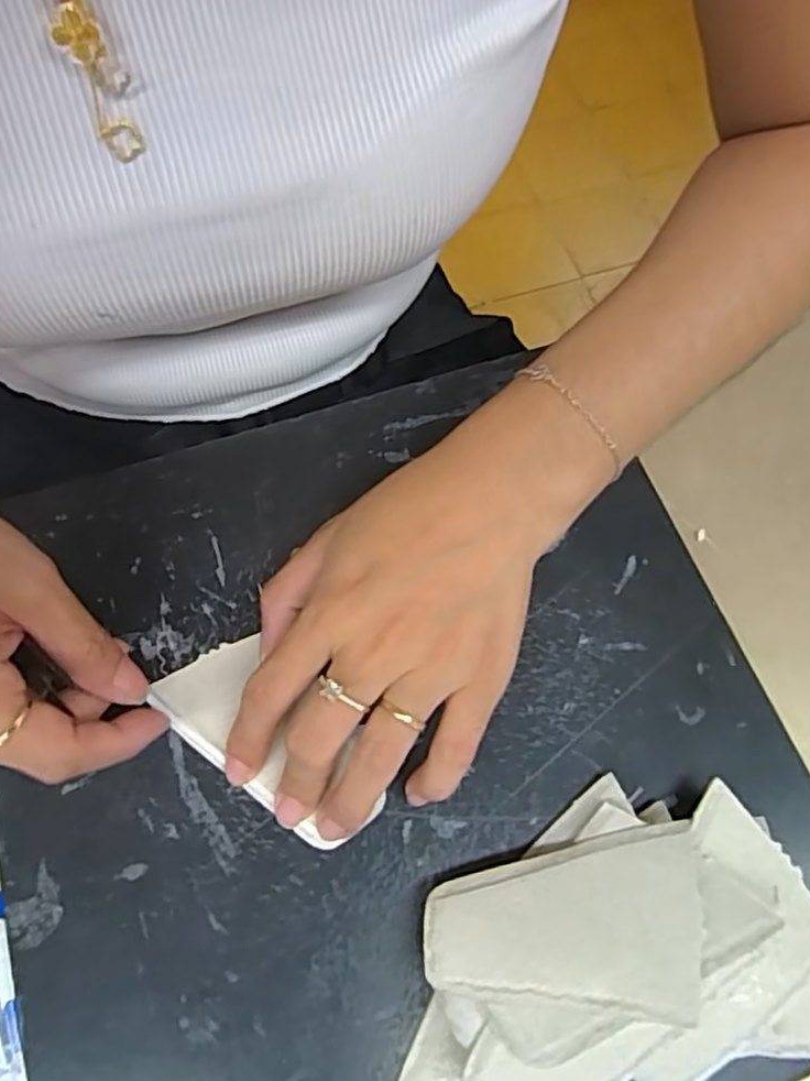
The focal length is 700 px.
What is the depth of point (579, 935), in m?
0.234
